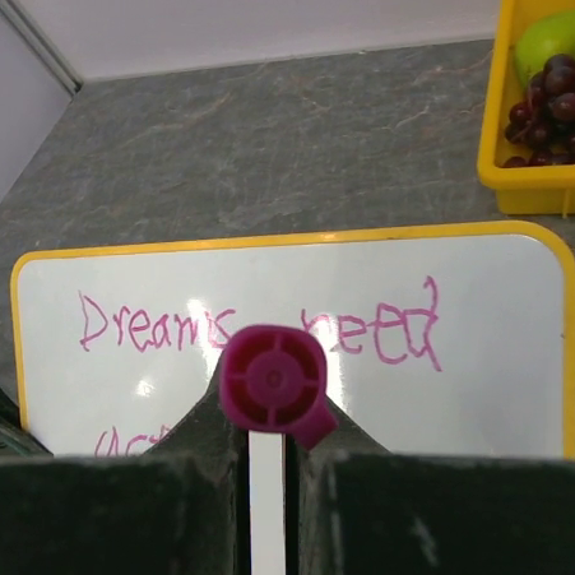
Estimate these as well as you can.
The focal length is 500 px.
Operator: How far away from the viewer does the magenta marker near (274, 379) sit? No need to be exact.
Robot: Depth: 3 in.
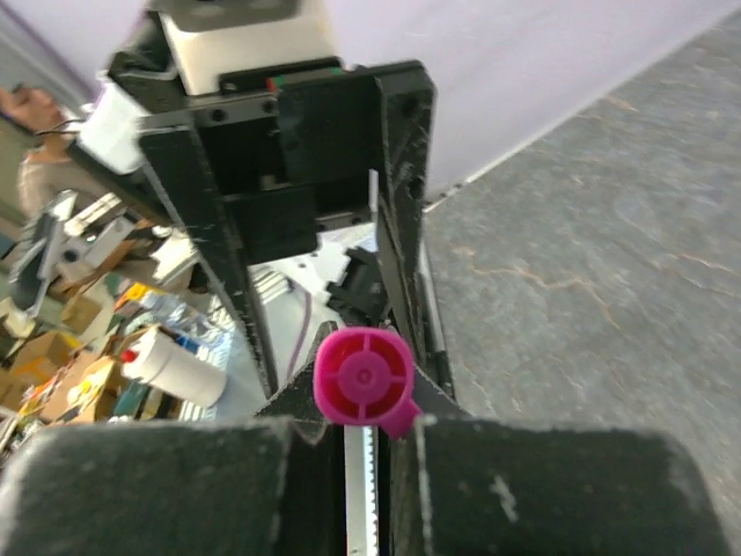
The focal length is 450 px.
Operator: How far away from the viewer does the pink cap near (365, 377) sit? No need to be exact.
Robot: Depth: 3 in.
